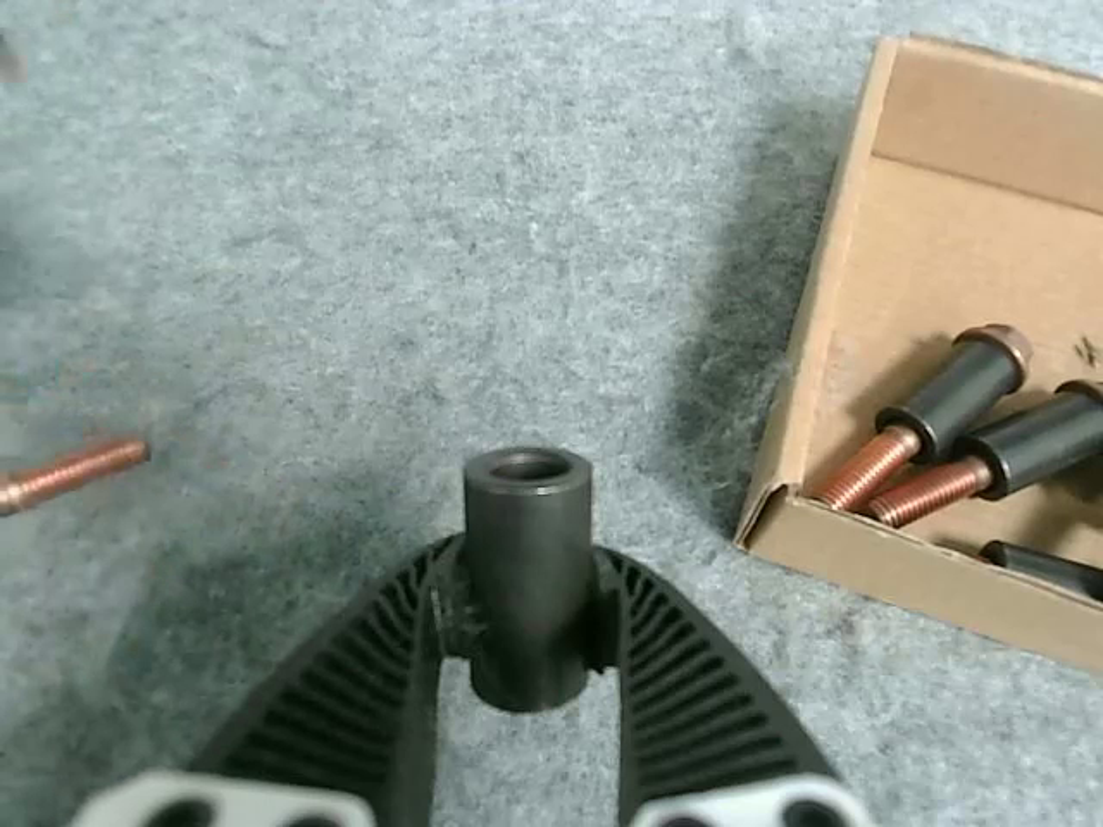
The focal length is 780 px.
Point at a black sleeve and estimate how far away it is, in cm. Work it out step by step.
Location: (526, 552)
Endpoints: (523, 446), (532, 711)
Span in pixels = √((532 − 523)² + (711 − 446)²) = 265 px
Actual span ≈ 3.9 cm
Depth = focal length × actual span / span in pixels = 780 × 3.9 / 265 = 11.5 cm
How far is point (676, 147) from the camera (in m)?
0.249
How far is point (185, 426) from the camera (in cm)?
19.3
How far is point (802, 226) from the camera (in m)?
0.234
